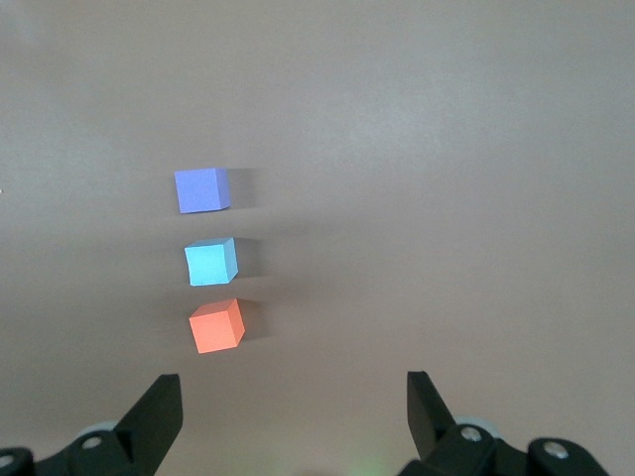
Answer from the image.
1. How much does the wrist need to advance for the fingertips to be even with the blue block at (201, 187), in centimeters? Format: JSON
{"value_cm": 39.9}
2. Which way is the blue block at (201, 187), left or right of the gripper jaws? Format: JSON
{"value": "left"}
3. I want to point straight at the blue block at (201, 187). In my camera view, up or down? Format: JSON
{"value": "up"}
